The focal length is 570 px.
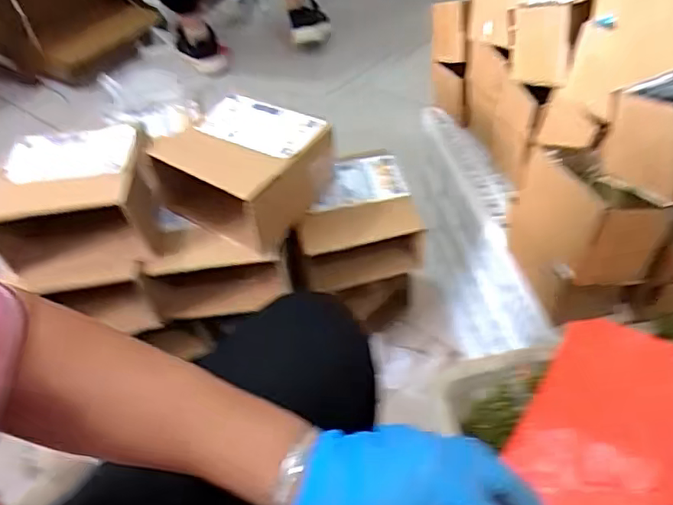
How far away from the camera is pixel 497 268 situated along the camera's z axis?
722 mm

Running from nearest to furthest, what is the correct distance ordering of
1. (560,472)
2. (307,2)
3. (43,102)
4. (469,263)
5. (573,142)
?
(560,472), (573,142), (469,263), (307,2), (43,102)

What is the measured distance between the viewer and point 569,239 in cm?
55.5

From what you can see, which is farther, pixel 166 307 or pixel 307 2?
pixel 307 2

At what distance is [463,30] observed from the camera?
2.600 feet

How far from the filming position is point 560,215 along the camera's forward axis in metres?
0.558

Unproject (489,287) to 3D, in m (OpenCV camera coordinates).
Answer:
(0.210, 0.048, 0.779)

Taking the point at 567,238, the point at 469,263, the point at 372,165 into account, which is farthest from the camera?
the point at 469,263

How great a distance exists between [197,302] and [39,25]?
52.77 inches

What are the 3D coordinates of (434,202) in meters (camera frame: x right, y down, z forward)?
(0.160, -0.082, 0.933)

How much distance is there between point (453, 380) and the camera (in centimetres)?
55.9

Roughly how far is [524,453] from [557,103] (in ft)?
1.309

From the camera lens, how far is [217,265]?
0.649 meters

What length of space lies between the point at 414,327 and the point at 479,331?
0.146 m

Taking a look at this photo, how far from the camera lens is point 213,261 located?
2.130ft

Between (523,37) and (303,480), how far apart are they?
56.6 cm

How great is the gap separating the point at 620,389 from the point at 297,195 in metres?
0.422

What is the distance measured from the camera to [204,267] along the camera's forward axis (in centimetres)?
65.0

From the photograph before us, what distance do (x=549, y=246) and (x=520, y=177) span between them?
0.266 ft

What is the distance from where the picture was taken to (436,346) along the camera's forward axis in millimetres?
962

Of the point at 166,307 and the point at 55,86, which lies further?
the point at 55,86

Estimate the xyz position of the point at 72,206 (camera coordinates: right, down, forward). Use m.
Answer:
(-0.262, -0.046, 0.587)
